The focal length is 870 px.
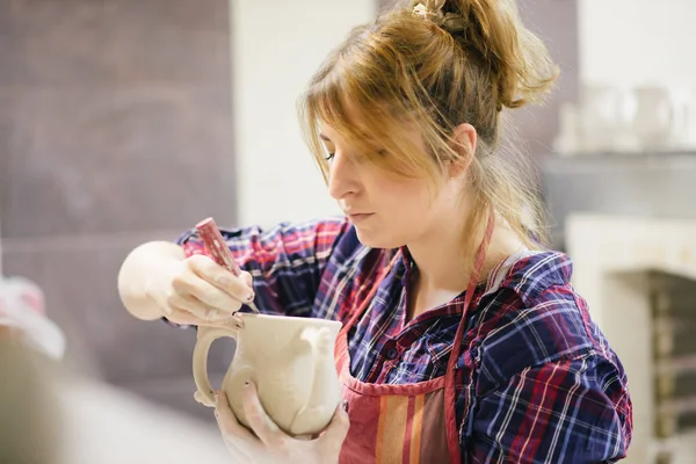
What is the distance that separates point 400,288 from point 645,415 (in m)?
2.04

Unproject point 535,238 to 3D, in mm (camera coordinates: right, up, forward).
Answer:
(272, -9, 1263)

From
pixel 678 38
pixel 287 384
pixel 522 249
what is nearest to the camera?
pixel 287 384

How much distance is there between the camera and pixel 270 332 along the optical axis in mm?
980

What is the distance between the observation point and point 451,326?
3.74 ft

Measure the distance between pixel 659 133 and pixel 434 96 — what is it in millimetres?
1880

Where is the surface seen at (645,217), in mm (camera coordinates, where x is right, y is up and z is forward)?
(934, 46, 2729)

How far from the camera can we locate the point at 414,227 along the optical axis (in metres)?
1.12

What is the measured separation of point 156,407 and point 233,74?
2579 mm

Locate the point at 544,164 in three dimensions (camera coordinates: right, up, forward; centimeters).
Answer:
(71, 25, 315)

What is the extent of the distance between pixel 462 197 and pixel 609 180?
1851 millimetres

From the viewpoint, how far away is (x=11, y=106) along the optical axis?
3.09 metres

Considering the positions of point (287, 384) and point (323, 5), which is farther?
point (323, 5)

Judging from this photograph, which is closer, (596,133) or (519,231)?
(519,231)

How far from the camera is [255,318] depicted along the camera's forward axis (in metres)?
0.99

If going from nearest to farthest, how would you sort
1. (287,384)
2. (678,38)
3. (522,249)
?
(287,384), (522,249), (678,38)

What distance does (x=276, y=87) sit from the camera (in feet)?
10.7

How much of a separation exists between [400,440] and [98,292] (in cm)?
229

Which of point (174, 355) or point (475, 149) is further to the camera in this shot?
point (174, 355)

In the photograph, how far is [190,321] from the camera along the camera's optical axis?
1055mm

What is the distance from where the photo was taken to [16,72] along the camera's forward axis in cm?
309

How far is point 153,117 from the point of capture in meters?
3.17

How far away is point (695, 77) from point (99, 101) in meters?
2.05
